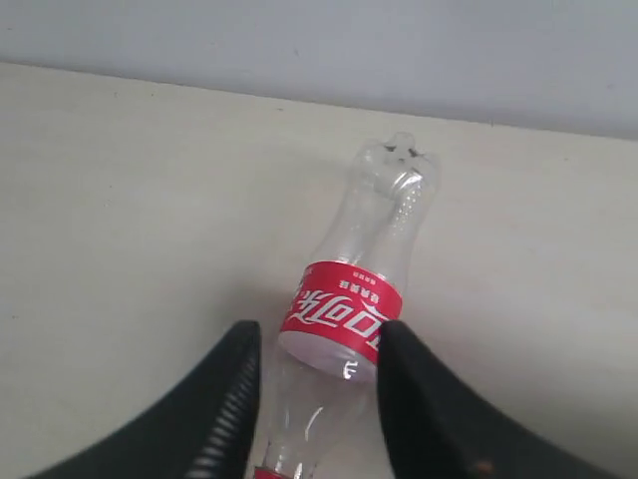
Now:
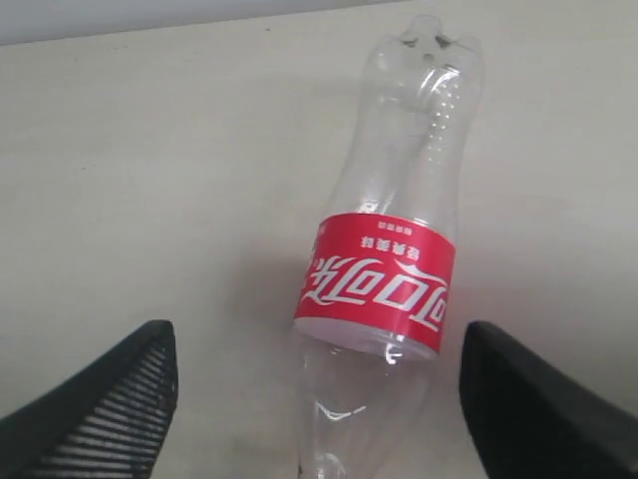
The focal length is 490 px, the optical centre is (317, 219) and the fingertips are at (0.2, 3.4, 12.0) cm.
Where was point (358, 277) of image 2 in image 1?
[334, 308]
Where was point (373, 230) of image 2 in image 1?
[349, 276]
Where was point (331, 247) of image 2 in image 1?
[316, 284]
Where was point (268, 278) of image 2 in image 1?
[255, 304]
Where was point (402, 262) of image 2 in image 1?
[366, 302]
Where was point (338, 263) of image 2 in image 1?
[320, 296]
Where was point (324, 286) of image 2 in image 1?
[308, 311]
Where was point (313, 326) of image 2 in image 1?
[294, 340]
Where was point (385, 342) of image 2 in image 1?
[346, 359]
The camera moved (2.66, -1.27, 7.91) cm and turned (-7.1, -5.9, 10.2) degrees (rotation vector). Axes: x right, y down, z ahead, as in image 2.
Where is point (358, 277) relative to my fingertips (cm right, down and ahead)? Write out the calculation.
In image 1: (334, 308)
Lens distortion: small
Without the rotation = (334, 308) rotated by (7.1, 5.9, -10.2) degrees = (394, 238)
Shift in y = 238 − 277 = -39 px
Pixels from centre = 238 − 219 = 19 px
Depth = (focal length × move down − pixels from centre × move ahead) ÷ shift = (490 × (-1.27) − 19 × 7.91) ÷ (-39) = (-622.3 − 150.29) ÷ (-39) = -772.59 ÷ (-39) = 19.8 cm
Right of the camera = (x − centre x) × depth ÷ focal length = (358 − 317) × 19.8 ÷ 490 = 1.7 cm
Down from the camera = (y − centre y) × depth ÷ focal length = (277 − 219) × 19.8 ÷ 490 = 2.3 cm
Offset = (right, down, depth) − fingertips = (1.7, 2.3, 19.8) − (0.2, 3.4, 12.0) = (1.5, -1.1, 7.8) cm
If I closed now, would that point be between the fingertips? no
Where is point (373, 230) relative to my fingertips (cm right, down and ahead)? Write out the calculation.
In image 1: (349, 276)
Lens distortion: small
Without the rotation = (349, 276) rotated by (7.1, 5.9, -10.2) degrees = (404, 205)
Shift in x = 404 − 373 = 31 px
Pixels from centre = 404 − 317 = 87 px
Depth = (focal length × move right − pixels from centre × move ahead) ÷ shift = (490 × 2.66 − 87 × 7.91) ÷ 31 = (1303.4 − 688.17) ÷ 31 = 615.23 ÷ 31 = 19.8 cm
Right of the camera = (x − centre x) × depth ÷ focal length = (373 − 317) × 19.8 ÷ 490 = 2.3 cm
Down from the camera = (y − centre y) × depth ÷ focal length = (230 − 219) × 19.8 ÷ 490 = 0.4 cm
Offset = (right, down, depth) − fingertips = (2.3, 0.4, 19.8) − (0.2, 3.4, 12.0) = (2.1, -3.0, 7.8) cm
If I closed now, would that point be between the fingertips? no
